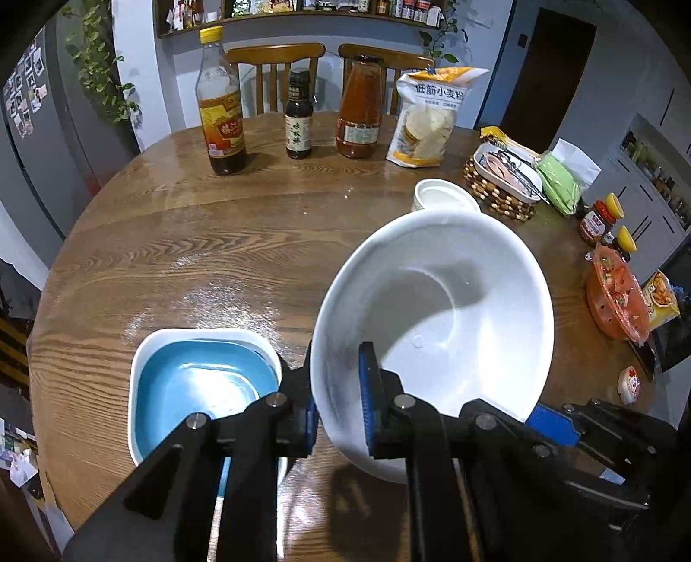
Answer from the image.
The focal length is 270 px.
the flour bag at pixel <426, 117> z distance from camera: 346 millimetres
farther from camera (the round wooden table at pixel <173, 242> vs the blue square plate at pixel <203, 389>): the round wooden table
direct distance the large white bowl at pixel <436, 329>–the cutlery dish at pixel <505, 173>: 415 millimetres
closest to lens, the cutlery dish at pixel <505, 173> or the white square dish at pixel <143, 346>: the white square dish
range to the point at <258, 386>: 197 millimetres
